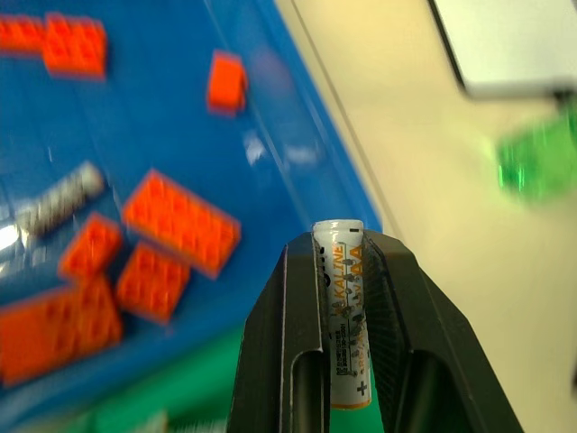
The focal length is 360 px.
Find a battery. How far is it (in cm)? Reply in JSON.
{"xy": [343, 316], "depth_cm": 8.8}
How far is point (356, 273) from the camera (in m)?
0.090
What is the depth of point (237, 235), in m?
0.210
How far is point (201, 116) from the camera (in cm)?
23.2
